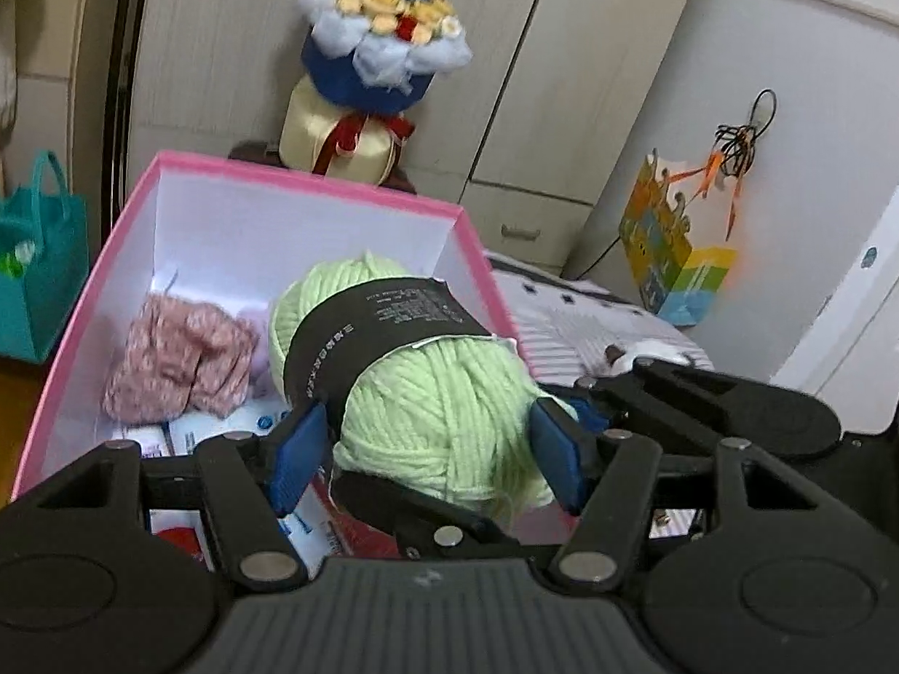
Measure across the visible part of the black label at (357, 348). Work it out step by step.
Physical size ≈ 6.0 cm
Endpoints: (286, 393), (449, 293)
Size in the image = √((449 − 286)² + (393 − 293)²) = 191 px
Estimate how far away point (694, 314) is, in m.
0.899
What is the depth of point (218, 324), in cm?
24.3
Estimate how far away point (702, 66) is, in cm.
98.4
